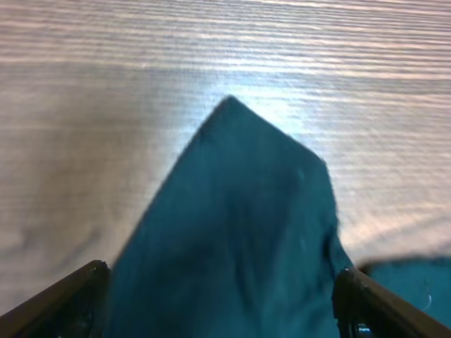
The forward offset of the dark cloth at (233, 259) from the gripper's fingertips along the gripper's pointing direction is 70 mm.
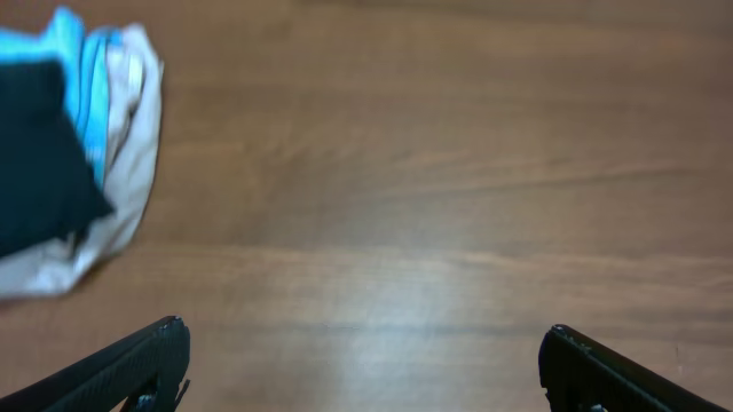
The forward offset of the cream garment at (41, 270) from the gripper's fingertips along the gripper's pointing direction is 168 mm.
